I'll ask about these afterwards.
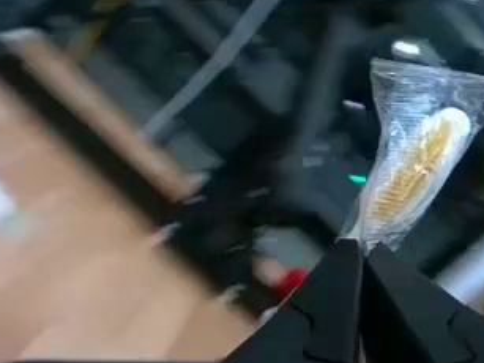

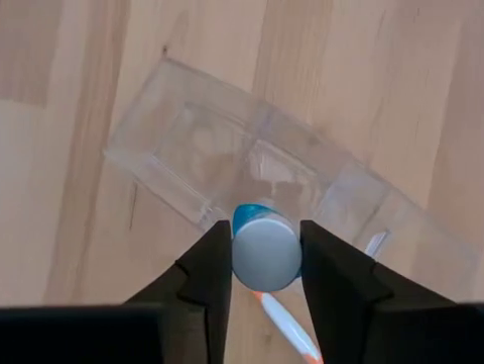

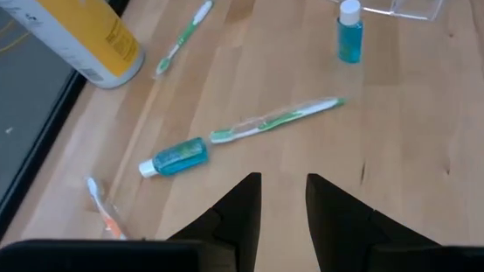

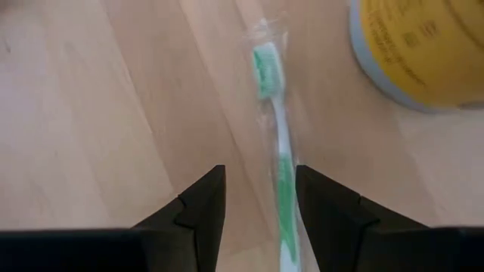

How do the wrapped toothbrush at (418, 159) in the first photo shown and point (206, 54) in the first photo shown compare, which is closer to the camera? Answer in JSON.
{"result": "wrapped toothbrush at (418, 159) in the first photo shown"}
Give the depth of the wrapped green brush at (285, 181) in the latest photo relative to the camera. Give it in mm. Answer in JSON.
{"result_mm": 147}
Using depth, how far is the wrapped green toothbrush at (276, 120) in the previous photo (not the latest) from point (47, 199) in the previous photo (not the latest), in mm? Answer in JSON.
{"result_mm": 353}
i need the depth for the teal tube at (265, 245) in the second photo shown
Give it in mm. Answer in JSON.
{"result_mm": 99}
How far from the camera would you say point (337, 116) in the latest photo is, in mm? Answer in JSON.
{"result_mm": 148}
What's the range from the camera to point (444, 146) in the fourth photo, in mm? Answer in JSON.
{"result_mm": 143}
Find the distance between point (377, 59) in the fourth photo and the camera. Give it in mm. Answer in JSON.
{"result_mm": 128}
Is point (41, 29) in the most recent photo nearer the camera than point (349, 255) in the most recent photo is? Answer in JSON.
{"result": false}
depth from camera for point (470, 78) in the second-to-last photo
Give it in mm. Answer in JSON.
{"result_mm": 336}
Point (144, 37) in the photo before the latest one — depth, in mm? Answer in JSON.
{"result_mm": 543}
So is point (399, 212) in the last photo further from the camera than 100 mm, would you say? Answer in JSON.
{"result": true}
